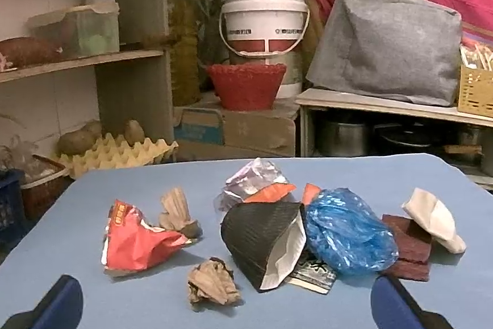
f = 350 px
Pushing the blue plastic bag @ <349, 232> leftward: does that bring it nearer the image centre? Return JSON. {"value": "yes"}
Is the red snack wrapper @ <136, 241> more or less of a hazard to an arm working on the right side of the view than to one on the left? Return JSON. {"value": "less"}
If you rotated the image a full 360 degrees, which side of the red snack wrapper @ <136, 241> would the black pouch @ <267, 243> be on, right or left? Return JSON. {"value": "right"}
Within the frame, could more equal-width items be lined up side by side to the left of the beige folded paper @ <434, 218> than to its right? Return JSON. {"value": "yes"}
